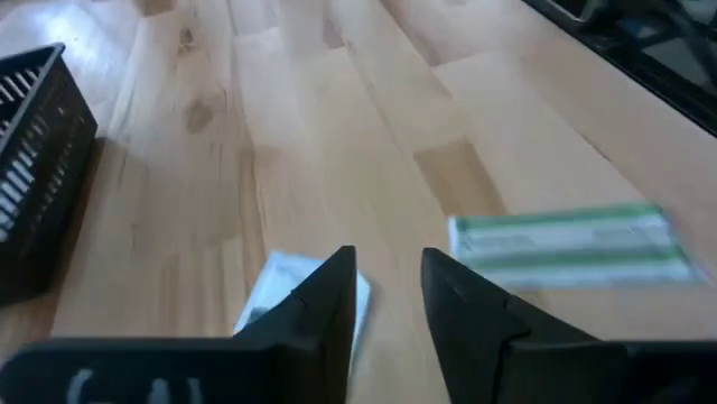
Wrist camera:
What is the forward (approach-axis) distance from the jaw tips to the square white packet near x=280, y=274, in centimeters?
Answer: Looks like 3.8 centimeters.
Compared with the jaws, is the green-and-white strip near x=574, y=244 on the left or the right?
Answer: It's right for the green-and-white strip near x=574, y=244.
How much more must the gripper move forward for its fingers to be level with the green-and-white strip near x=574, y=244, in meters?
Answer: 0.033 meters from the fingertips.
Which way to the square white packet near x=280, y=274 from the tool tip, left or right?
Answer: Left.
